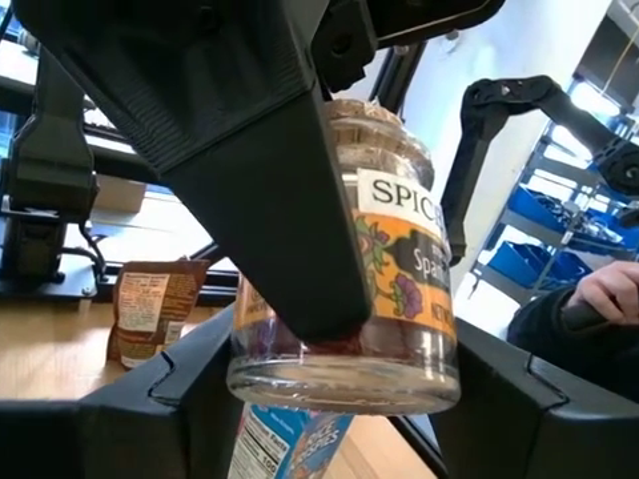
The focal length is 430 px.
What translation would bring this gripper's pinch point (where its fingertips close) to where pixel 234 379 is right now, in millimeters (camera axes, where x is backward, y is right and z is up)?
(34, -18, -5)

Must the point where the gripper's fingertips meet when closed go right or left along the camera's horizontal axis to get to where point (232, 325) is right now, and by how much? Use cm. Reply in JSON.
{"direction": "left", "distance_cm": 2.0}

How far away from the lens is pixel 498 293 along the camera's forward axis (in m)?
2.937

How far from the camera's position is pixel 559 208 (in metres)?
2.736

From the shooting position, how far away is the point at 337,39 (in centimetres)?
14.2

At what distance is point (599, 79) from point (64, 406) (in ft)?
13.029

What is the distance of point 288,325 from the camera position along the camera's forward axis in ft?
0.244

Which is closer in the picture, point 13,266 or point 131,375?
point 131,375

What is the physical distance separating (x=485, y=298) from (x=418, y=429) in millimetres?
2723

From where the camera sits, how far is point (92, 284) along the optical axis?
46.6 cm

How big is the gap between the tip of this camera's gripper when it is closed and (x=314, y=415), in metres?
0.168

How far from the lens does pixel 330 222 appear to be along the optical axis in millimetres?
68

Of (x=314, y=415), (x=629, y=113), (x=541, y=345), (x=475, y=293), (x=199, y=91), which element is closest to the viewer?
(x=199, y=91)

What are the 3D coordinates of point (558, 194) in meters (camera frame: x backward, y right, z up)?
(-2.954, 1.576, 0.295)

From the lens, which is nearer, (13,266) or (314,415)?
(314,415)

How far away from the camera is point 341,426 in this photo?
30.2 cm

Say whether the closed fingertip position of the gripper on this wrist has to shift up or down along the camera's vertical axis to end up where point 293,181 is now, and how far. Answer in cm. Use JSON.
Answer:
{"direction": "up", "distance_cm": 2.9}

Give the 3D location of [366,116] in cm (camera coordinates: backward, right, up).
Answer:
(-9.8, 1.0, 2.8)

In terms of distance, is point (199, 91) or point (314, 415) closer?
point (199, 91)

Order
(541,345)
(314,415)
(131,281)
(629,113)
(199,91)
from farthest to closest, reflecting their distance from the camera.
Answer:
1. (629,113)
2. (541,345)
3. (131,281)
4. (314,415)
5. (199,91)

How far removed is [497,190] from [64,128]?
263.4cm

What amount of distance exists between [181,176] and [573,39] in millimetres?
2842

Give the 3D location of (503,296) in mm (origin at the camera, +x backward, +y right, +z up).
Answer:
(-2896, 1200, -371)

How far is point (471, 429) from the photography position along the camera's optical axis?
0.252 feet

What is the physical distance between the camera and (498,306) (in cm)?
294.3

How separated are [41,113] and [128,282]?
0.602 feet
